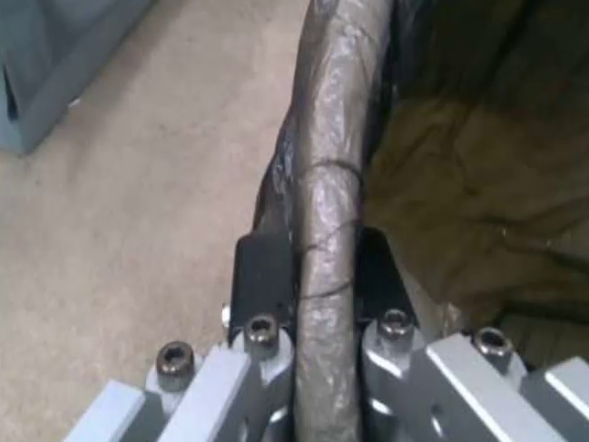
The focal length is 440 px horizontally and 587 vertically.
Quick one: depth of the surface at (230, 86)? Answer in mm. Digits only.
851

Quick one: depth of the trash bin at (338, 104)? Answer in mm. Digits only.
114

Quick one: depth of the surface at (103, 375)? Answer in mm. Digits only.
530

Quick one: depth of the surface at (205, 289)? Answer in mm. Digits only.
610

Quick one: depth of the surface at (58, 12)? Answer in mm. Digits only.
588

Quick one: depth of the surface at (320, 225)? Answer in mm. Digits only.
108

